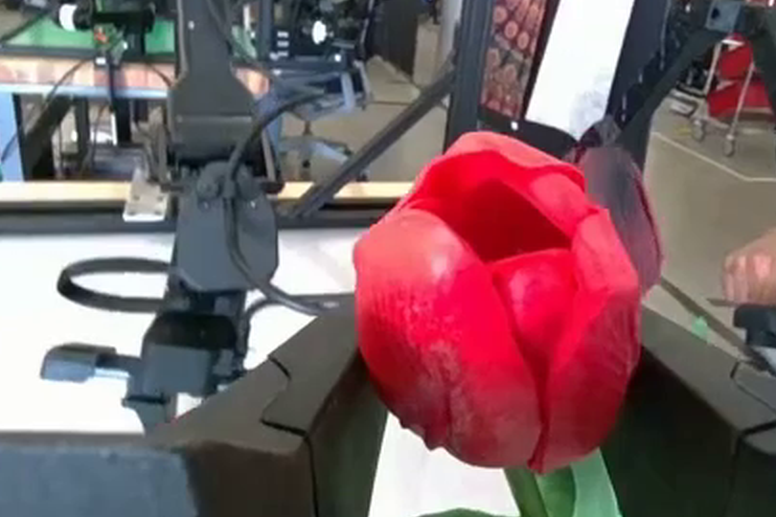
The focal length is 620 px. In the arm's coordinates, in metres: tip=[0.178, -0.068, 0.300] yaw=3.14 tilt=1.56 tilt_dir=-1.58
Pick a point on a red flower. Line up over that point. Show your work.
Red flower: pixel (472, 343)
Where the gripper would land: below the image
Gap right in the image ≈ -0.008 m
Gap up in the image ≈ -0.031 m (measured in the arm's xy plane; from this camera angle, the point appears above the landing spot)
Image right, in the arm's axes = (cos(yaw), sin(yaw)) = (cos(3.14), sin(3.14)) = (-1.000, 0.002)
Image up, in the arm's axes = (-sin(yaw), cos(yaw)) = (-0.002, -1.000)
Move = gap right · image right + gap up · image up = -0.008 · (-1.000, 0.002) + (-0.031) · (-0.002, -1.000) = (0.008, 0.031) m
Target = tip + move = (0.178, -0.068) + (0.008, 0.031) = (0.186, -0.037) m
Length of the move = √(0.008² + 0.031²) = 0.032 m
Lined up to begin with (within 0.02 m)? 0.032 ≥ 0.02, so no
